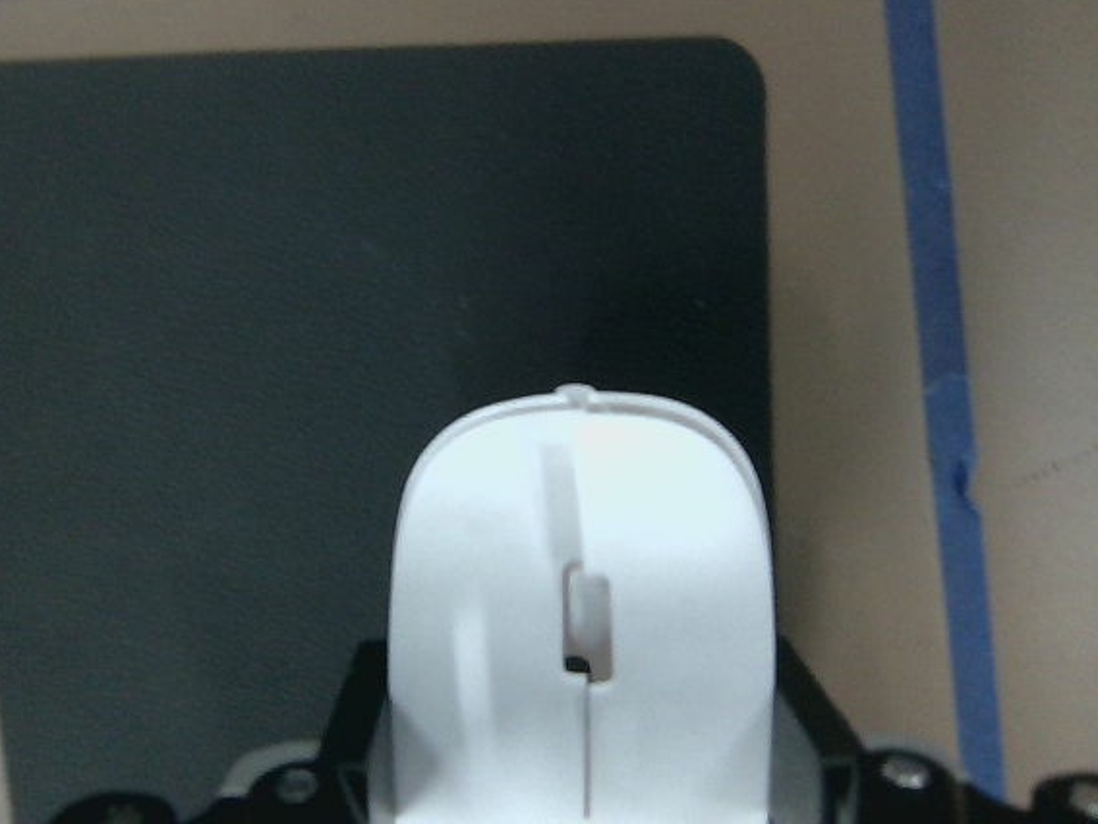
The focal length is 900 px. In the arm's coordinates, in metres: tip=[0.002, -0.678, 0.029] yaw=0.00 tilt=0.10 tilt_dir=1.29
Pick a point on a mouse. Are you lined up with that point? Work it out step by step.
Mouse: at (580, 612)
Spot straight below the gripper: (570, 683)
Offset right in the image ≈ -0.001 m
Offset up in the image ≈ 0.022 m
Image right, in the arm's axes = (cos(yaw), sin(yaw)) = (cos(0.00), sin(0.00)) = (1.000, 0.000)
Image up, in the arm's axes = (-sin(yaw), cos(yaw)) = (0.000, 1.000)
Move = offset right × image right + offset up × image up = -0.001 × (1.000, 0.000) + 0.022 × (0.000, 1.000) = (-0.001, 0.022) m
New position = tip + move = (0.002, -0.678) + (-0.001, 0.022) = (0.001, -0.656) m
Length of the move = √((-0.001)² + 0.022²) = 0.022 m
Lined up (within 0.02 m)? 0.022 ≥ 0.02, so no
